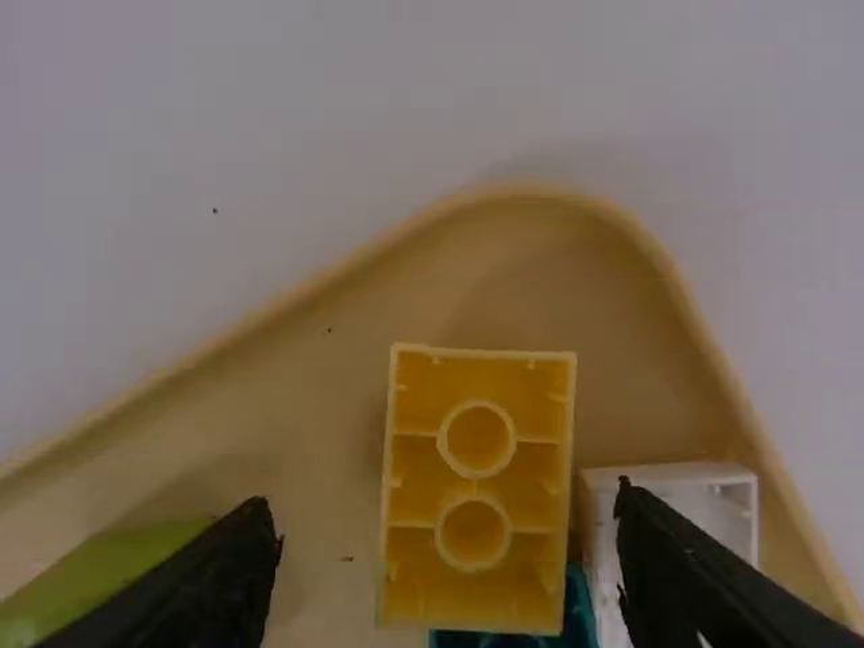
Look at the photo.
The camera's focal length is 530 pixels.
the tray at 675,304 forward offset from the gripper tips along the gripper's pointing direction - 3.3 cm.
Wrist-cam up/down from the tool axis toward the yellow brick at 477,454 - Up.
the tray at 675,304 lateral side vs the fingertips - Right.
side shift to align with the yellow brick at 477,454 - 0.5 cm to the right.
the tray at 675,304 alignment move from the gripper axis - 4.9 cm to the right, then 2.8 cm up.
